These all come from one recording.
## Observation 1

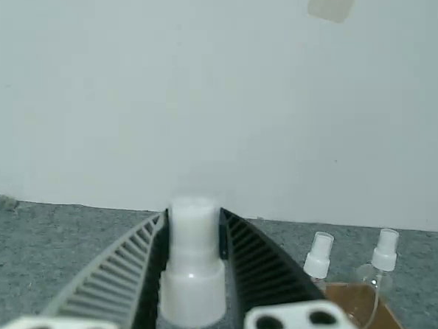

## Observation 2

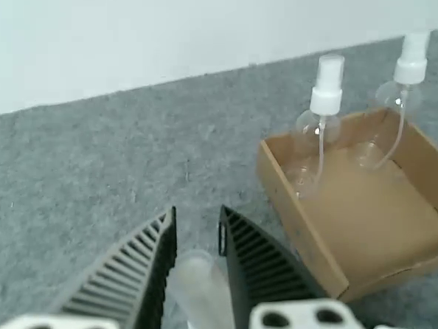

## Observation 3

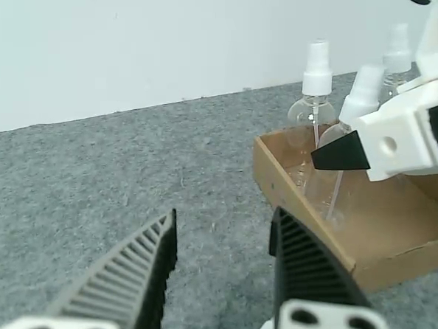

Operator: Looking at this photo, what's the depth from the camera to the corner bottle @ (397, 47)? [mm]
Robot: approximately 268mm
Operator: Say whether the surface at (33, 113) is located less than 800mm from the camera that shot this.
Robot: yes
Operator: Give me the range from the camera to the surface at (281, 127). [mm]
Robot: approximately 370mm
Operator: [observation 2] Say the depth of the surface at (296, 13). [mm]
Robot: approximately 438mm
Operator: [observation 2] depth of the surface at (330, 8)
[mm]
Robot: approximately 446mm
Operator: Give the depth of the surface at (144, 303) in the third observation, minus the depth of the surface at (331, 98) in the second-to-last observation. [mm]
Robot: -162mm
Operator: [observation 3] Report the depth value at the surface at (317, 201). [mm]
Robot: approximately 279mm
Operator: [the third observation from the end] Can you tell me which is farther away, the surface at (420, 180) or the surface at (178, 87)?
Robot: the surface at (420, 180)
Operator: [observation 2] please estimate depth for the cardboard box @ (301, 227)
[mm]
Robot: approximately 267mm
